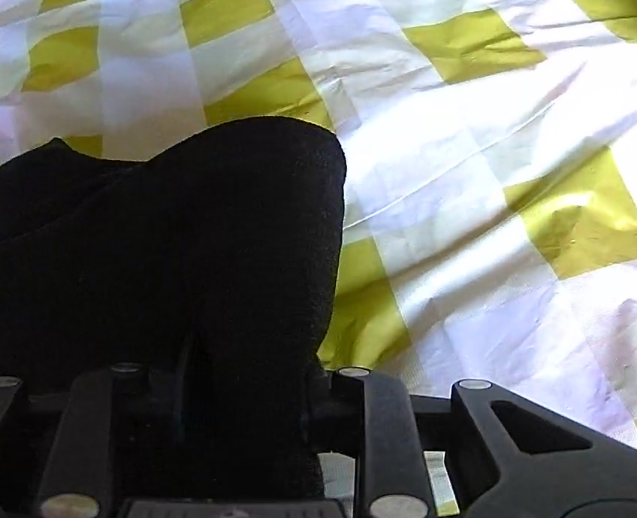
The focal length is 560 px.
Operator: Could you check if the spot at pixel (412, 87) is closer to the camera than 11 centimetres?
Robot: No.
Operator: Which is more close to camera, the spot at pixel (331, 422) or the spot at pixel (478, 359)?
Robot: The spot at pixel (331, 422).
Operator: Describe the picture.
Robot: A dark robot gripper is at a piece of black fabric lying on a shiny, wrinkled yellow-green and white checkered cloth.
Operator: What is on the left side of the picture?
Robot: Black fabric item
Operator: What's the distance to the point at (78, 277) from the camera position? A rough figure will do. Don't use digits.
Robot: Seventeen centimetres.
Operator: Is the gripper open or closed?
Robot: The gripper looks open, with its jaws spread apart.
